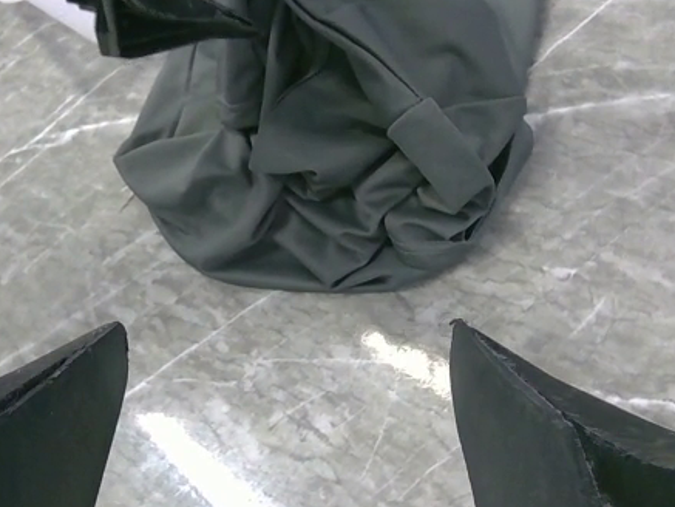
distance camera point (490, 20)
344mm.
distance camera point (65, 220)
482mm.
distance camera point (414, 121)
306mm.
